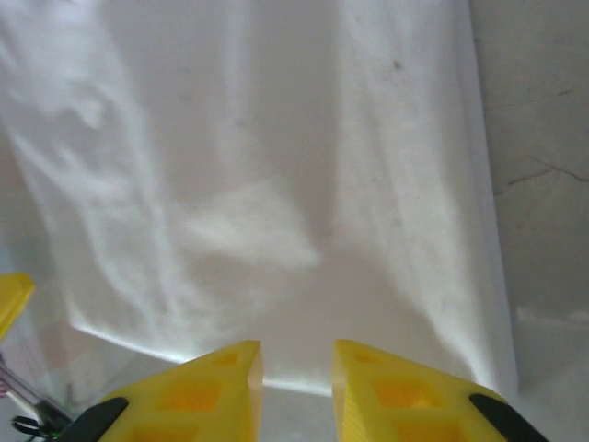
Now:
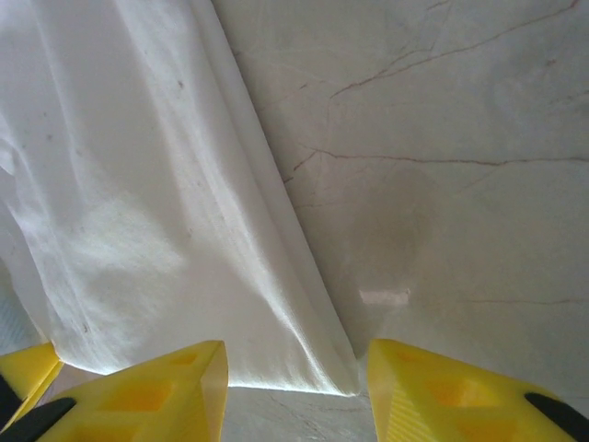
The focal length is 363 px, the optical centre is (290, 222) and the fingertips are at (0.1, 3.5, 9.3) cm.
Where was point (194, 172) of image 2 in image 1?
[372, 167]
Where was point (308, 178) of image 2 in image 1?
[527, 196]
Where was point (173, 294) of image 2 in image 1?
[291, 291]
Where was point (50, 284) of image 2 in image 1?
[110, 252]
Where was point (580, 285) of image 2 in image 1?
out of view
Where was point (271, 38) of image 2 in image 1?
[535, 29]
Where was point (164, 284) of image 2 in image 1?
[283, 279]
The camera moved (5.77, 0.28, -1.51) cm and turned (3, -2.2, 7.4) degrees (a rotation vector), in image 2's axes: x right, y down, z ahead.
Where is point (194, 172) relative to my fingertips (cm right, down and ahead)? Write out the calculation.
Match in image 1: (372, 167)
Lens distortion: small
With the camera's turn undone = (372, 167) rotated by (-3, 2.2, -7.4) degrees = (380, 175)
Shift in x = 380 - 194 = 186 px
Pixels from centre = 380 - 290 = 90 px
Depth = (focal length * move right - pixels from centre * move ahead) / shift = (363 * 5.77 - 90 * (-1.51)) / 186 = (2094.51 - (-135.9)) / 186 = 2230.41 / 186 = 12.0 cm
Right of the camera = (x - centre x) * depth / focal length = (194 - 290) * 12.0 / 363 = -3.2 cm
Down from the camera = (y - centre y) * depth / focal length = (172 - 222) * 12.0 / 363 = -1.7 cm
From the fingertips = (right, down, depth) - fingertips = (-3.2, -1.7, 12.0) - (0.1, 3.5, 9.3) = (-3.3, -5.2, 2.7) cm
If I closed now, would that point be between the fingertips? no
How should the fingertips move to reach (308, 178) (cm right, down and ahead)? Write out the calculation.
Match in image 1: (527, 196)
Lens distortion: small
With the camera's turn undone = (527, 196) rotated by (-3, 2.2, -7.4) degrees = (542, 183)
Shift in x = 542 - 308 = 234 px
Pixels from centre = 542 - 290 = 252 px
Depth = (focal length * move right - pixels from centre * move ahead) / shift = (363 * 5.77 - 252 * (-1.51)) / 234 = (2094.51 - (-380.52)) / 234 = 2475.03 / 234 = 10.6 cm
Right of the camera = (x - centre x) * depth / focal length = (308 - 290) * 10.6 / 363 = 0.5 cm
Down from the camera = (y - centre y) * depth / focal length = (178 - 222) * 10.6 / 363 = -1.3 cm
From the fingertips = (right, down, depth) - fingertips = (0.5, -1.3, 10.6) - (0.1, 3.5, 9.3) = (0.4, -4.8, 1.3) cm
If I closed now, would that point be between the fingertips? no
